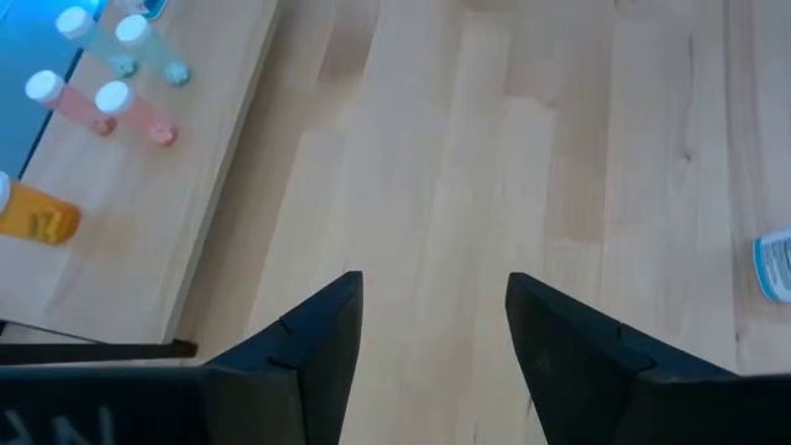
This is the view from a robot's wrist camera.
Q: If you rotated this photo by 180 degrees, would the round white cap at column 45, row 84 be the lower of the two, compared with the orange bottle at column 40, row 218? Format: JSON
A: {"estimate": "yes"}
Q: For the shortest reach from an image edge to the round white cap at column 45, row 84, should the arm enter from the left or right edge? Format: JSON
A: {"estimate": "left"}
